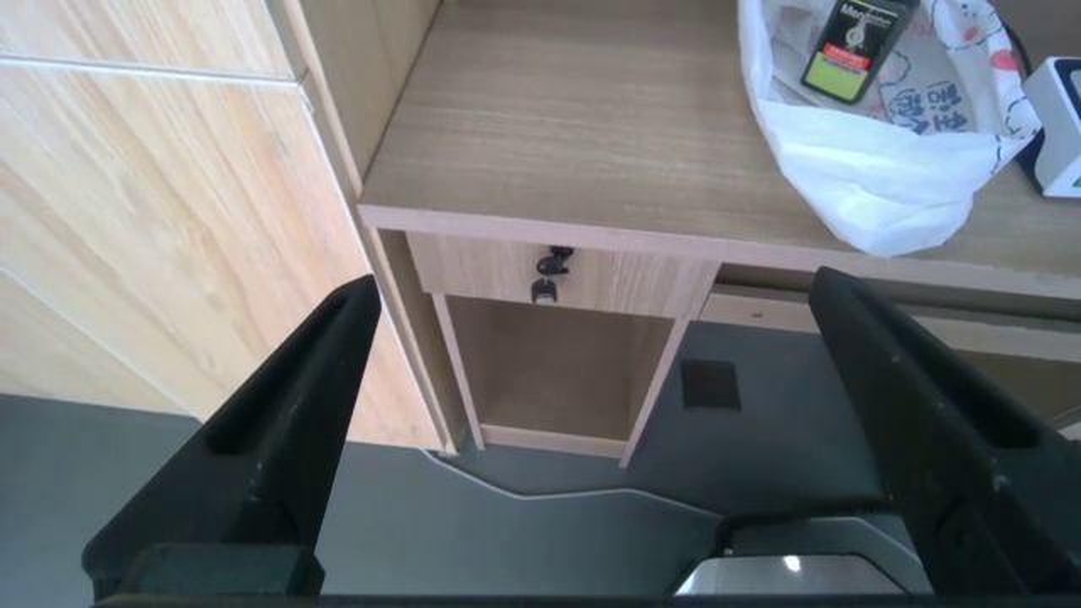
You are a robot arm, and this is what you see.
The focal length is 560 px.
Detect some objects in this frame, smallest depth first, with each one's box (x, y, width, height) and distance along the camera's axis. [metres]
- white plastic bag: [740, 0, 300, 257]; 0.413 m
- wooden cabinet: [360, 0, 721, 463]; 0.481 m
- wooden cabinet: [0, 0, 454, 449]; 0.484 m
- wooden drawer cabinet: [409, 233, 309, 85]; 0.540 m

